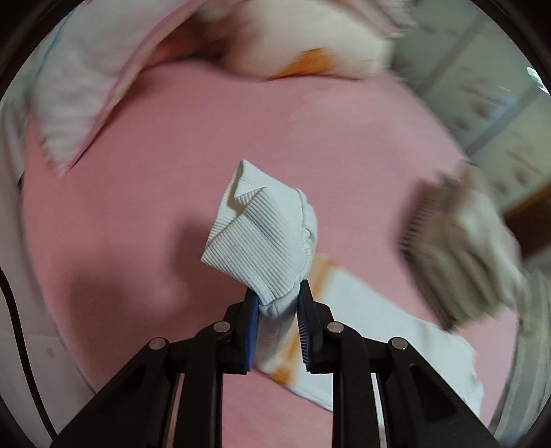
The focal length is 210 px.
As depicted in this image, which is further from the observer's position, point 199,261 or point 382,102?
point 382,102

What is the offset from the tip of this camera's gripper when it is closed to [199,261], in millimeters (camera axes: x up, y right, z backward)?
(8, -71, -63)

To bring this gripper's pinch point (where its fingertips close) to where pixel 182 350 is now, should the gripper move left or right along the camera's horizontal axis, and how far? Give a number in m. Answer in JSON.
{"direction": "left", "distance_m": 0.035}

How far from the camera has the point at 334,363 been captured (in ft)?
0.209

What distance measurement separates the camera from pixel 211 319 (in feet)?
0.573

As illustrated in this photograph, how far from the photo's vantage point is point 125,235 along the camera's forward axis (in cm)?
17.7

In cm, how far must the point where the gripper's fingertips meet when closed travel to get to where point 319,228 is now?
14.0

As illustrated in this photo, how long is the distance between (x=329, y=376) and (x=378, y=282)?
139mm

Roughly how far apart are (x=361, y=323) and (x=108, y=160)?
36.9 cm

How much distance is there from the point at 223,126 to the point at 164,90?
0.149m

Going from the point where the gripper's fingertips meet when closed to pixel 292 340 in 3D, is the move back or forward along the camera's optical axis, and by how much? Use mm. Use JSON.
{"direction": "forward", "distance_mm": 53}

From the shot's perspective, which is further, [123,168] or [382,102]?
[382,102]

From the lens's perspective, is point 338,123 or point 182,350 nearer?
point 182,350

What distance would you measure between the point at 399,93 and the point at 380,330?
1154mm

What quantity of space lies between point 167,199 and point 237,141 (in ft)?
0.413

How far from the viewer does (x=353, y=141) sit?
36.6cm

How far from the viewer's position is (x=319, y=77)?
46.5 centimetres

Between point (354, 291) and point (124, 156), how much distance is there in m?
0.329

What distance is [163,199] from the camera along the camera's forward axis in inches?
8.02

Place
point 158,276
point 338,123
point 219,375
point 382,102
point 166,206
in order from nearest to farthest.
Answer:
point 219,375 → point 158,276 → point 166,206 → point 338,123 → point 382,102

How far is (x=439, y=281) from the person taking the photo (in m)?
0.269

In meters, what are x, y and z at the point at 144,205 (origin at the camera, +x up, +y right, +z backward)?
(0.030, -0.138, -0.195)

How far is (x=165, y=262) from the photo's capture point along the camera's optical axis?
181mm

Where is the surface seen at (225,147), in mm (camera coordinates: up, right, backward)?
(113, -64, -257)

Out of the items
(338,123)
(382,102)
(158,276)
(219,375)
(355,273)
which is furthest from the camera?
(382,102)

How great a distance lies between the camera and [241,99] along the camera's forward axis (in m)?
0.310

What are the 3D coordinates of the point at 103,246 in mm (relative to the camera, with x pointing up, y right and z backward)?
(-13, -175, -165)
